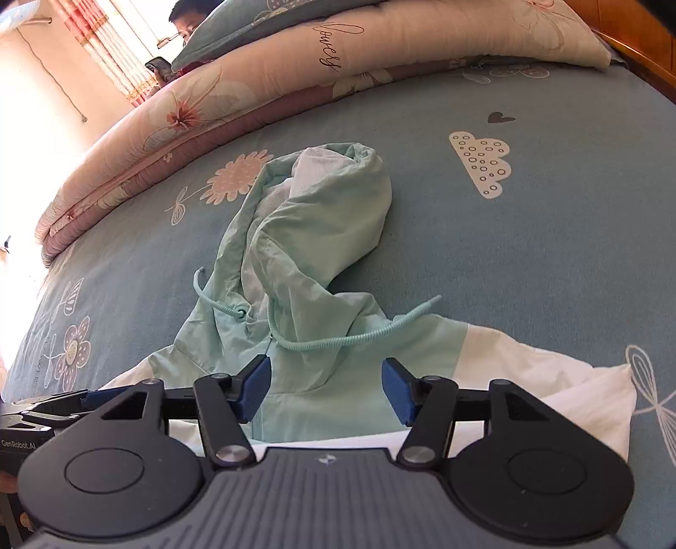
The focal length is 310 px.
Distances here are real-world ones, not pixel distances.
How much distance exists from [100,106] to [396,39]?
8.009 feet

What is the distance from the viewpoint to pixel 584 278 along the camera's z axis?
0.20 meters

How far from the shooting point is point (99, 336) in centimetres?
43.9

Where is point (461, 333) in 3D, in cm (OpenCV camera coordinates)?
(9.8, 3.0, 21.5)

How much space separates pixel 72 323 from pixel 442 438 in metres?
0.74

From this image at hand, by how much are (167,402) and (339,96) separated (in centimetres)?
63.5

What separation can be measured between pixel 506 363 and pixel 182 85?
735 millimetres

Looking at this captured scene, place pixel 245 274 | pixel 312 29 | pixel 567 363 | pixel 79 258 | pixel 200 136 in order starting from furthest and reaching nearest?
pixel 79 258 > pixel 200 136 > pixel 312 29 > pixel 245 274 > pixel 567 363

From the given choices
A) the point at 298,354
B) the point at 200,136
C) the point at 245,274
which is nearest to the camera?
the point at 298,354

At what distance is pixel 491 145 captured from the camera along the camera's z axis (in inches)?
12.64

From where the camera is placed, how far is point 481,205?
28.1cm

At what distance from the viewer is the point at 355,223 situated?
28.6cm

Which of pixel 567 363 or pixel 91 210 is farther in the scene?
pixel 91 210

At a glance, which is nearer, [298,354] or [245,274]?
[298,354]

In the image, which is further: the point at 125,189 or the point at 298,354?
the point at 125,189

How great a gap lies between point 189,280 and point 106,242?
18.30 inches

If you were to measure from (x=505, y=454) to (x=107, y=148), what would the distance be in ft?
3.03

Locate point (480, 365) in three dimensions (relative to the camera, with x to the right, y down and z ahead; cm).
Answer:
(11.0, 5.3, 20.4)

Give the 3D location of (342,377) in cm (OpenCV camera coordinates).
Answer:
(1.1, 6.5, 23.3)

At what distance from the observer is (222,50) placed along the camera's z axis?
52.6cm

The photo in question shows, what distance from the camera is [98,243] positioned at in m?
0.69

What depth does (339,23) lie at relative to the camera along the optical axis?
41.6 centimetres

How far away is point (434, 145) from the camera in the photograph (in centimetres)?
35.8
